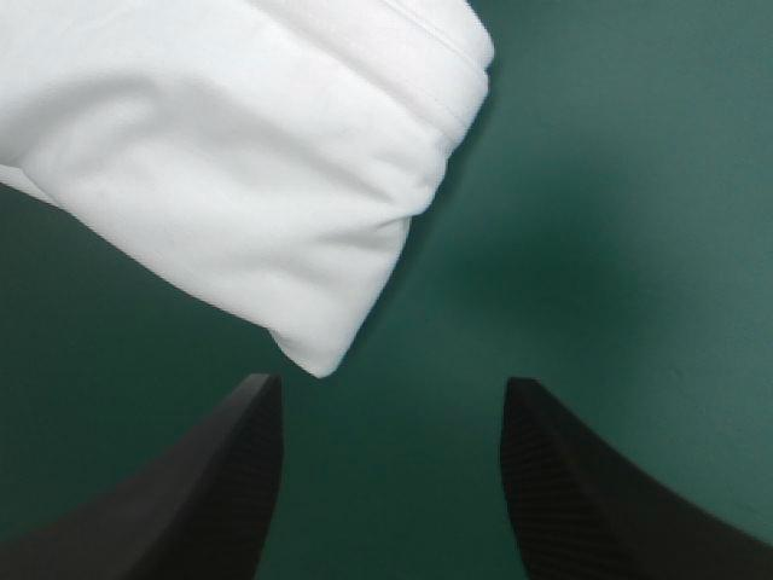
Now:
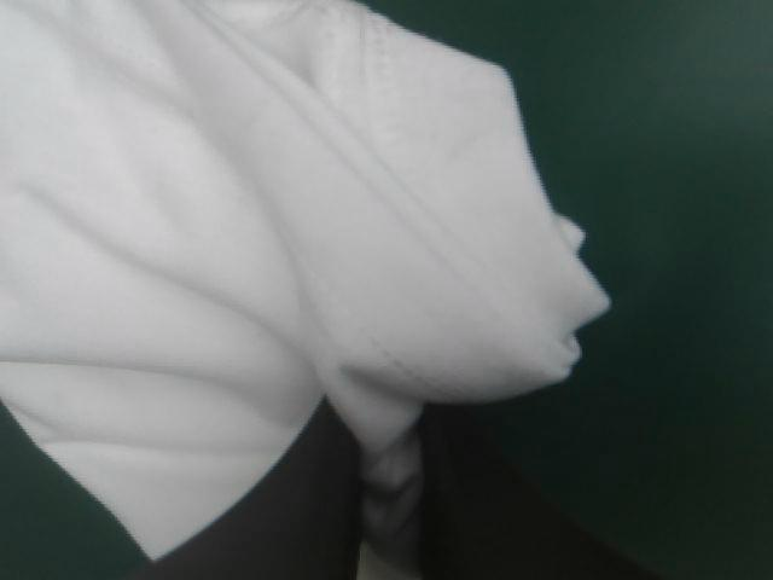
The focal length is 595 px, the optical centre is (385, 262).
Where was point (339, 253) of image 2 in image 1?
[386, 63]
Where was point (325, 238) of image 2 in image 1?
[378, 56]
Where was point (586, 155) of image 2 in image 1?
[507, 19]
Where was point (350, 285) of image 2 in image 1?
[393, 81]
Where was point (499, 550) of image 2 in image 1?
on the gripper
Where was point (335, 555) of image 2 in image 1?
on the gripper
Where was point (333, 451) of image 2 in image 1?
on the gripper
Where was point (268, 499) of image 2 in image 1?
on the gripper
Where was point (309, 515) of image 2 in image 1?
on the gripper
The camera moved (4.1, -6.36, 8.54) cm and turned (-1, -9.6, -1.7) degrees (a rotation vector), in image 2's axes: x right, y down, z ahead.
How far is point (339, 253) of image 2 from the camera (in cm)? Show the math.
In image 1: (386, 63)
Lens distortion: small
Corrected for the turn = (386, 63) rotated by (1, 9.6, 1.7) degrees = (493, 50)
Parallax in y = 50 − 253 = -203 px
Pixels from centre = 50 − 262 = -212 px
Depth = (focal length × move down − pixels from centre × move ahead) ÷ parallax = (595 × (-6.36) − (-212) × 8.54) ÷ (-203) = (-3784.2 − (-1810.48)) ÷ (-203) = -1973.72 ÷ (-203) = 9.7 cm
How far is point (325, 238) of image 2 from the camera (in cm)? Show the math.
In image 1: (378, 56)
Lens distortion: small
Corrected for the turn = (378, 56) rotated by (1, 9.6, 1.7) degrees = (485, 43)
Parallax in y = 43 − 238 = -195 px
Pixels from centre = 43 − 262 = -219 px
Depth = (focal length × move down − pixels from centre × move ahead) ÷ parallax = (595 × (-6.36) − (-219) × 8.54) ÷ (-195) = (-3784.2 − (-1870.26)) ÷ (-195) = -1913.94 ÷ (-195) = 9.8 cm
